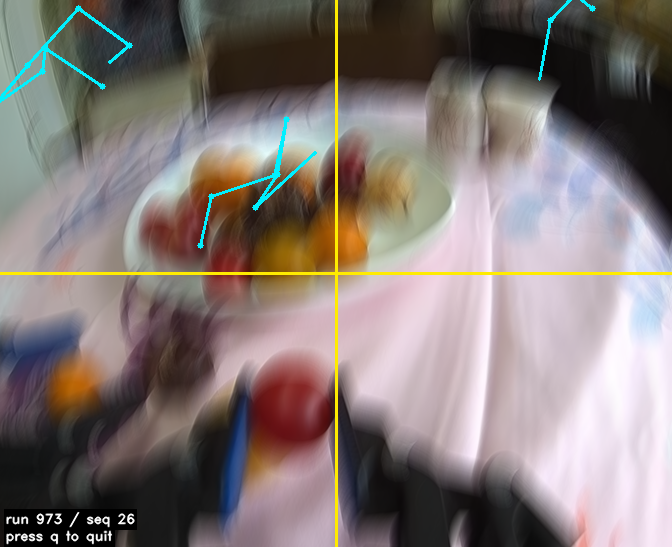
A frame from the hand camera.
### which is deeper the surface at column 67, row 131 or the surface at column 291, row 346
The surface at column 67, row 131

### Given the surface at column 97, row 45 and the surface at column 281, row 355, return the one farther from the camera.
The surface at column 97, row 45

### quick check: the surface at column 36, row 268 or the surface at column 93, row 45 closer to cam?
The surface at column 36, row 268

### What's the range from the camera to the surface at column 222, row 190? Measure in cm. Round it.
Around 25 cm

